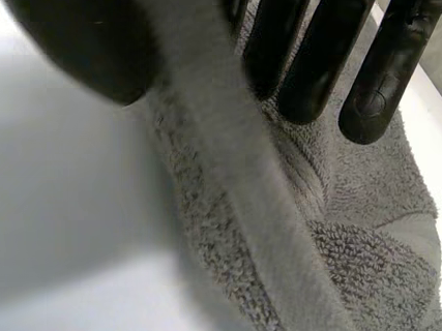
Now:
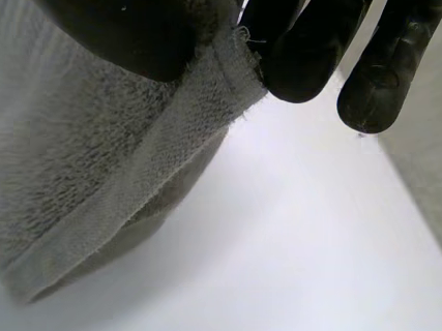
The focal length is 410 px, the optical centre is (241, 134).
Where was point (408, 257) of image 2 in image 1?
out of view
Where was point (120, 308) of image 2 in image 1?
out of view
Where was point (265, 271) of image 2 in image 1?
out of view
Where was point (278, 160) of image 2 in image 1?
out of view
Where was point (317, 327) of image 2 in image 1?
out of view
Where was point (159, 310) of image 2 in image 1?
out of view
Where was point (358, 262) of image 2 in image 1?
out of view
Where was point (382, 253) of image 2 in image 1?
out of view
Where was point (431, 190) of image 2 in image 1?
out of view
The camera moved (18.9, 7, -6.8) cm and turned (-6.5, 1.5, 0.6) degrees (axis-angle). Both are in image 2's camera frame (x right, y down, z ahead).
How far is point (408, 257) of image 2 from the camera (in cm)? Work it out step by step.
Match in image 1: out of view, so can't triangulate
Estimated depth ~ 57.2 cm
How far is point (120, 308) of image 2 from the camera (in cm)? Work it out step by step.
Match in image 1: out of view, so can't triangulate
Estimated depth ~ 29.0 cm
